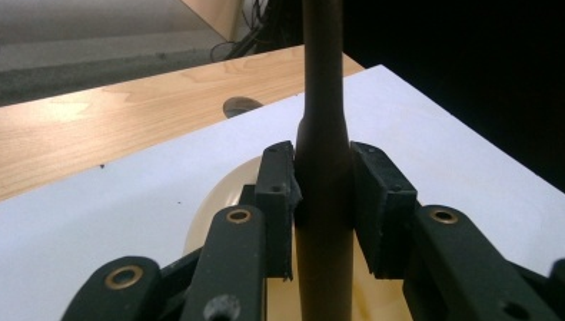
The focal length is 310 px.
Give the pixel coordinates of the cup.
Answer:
(206,218)

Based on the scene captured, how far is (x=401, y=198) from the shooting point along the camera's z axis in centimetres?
7.6

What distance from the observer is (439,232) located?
0.066 m

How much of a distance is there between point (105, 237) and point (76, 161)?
8.1 centimetres

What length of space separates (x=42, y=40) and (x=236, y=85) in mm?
1489

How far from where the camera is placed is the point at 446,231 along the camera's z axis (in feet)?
0.217

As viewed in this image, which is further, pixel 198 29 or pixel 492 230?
pixel 198 29

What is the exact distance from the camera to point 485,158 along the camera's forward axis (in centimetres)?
36.8

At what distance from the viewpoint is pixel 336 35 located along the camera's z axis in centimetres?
8.4

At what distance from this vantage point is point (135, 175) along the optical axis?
0.210m

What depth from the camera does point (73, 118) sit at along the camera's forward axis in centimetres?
25.2

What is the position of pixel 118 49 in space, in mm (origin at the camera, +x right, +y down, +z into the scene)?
(-779, -525, 1487)

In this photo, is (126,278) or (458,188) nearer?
(126,278)

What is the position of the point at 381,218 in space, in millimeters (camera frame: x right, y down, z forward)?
(25, 15, 78)

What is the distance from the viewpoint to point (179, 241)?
0.188 meters

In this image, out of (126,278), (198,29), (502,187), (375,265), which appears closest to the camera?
(126,278)

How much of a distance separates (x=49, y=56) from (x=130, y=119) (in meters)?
1.409

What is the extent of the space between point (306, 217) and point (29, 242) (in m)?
0.158
